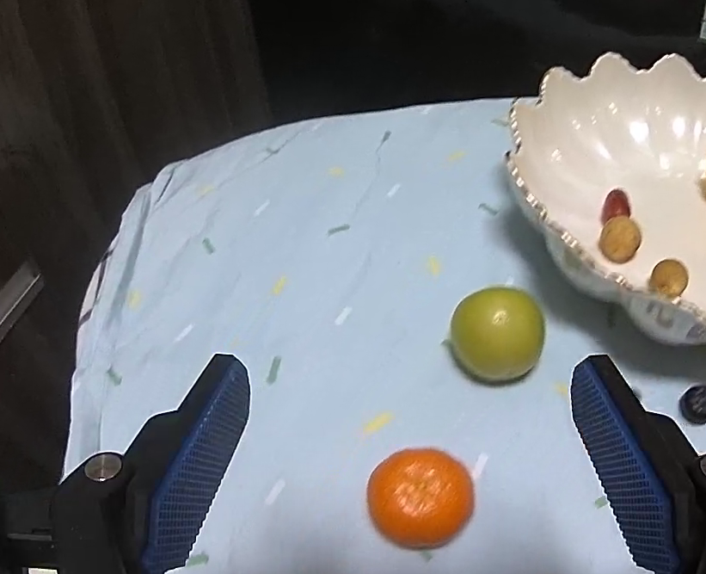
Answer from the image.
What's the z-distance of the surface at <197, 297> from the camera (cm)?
32.6 centimeters
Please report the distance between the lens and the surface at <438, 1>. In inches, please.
20.4 inches
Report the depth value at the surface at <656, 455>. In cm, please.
7.7 centimeters
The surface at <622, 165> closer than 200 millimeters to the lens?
No
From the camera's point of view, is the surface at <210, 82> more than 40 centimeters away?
Yes
